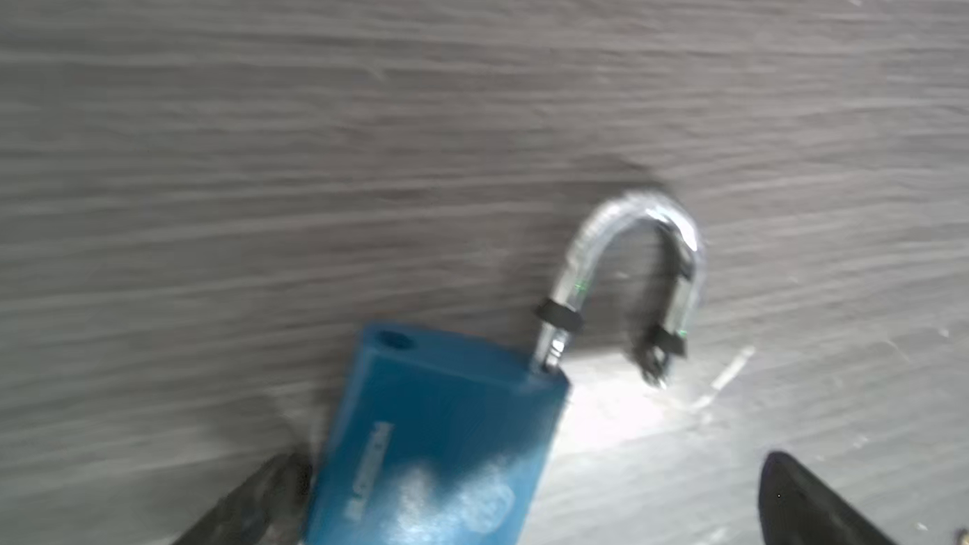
For alignment with the blue padlock located at (x=450, y=411), is a rightward move of the end effector required? Yes or no?
Answer: No.
To aim at the bare shackle located at (x=644, y=204), must I shift up or down in what my camera sees?
Answer: Up.
Wrist camera view: which way, up or down, to aim the gripper at the blue padlock located at (x=450, y=411)?
Answer: Up.
